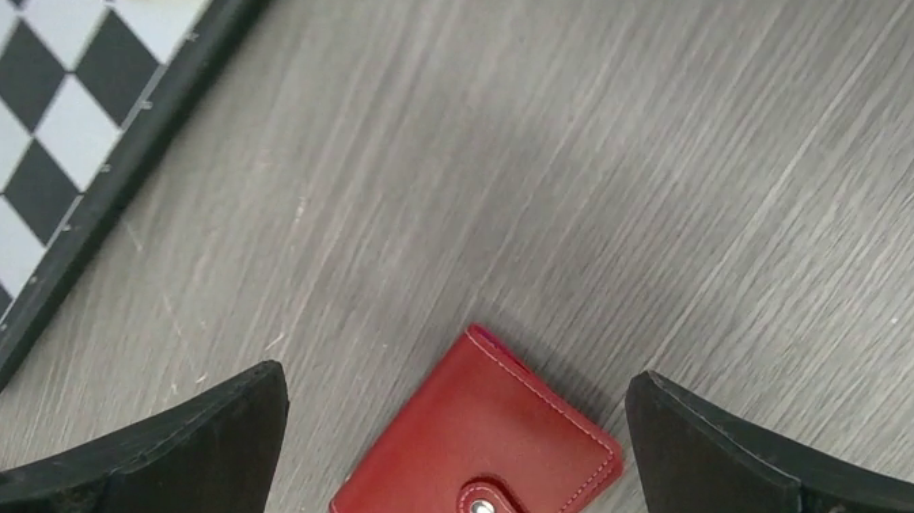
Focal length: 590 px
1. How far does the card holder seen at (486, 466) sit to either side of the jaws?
0.010 m to the right
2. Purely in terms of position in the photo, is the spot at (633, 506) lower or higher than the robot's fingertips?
lower
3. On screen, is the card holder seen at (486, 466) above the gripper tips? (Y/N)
N
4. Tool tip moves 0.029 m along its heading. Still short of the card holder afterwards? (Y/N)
N
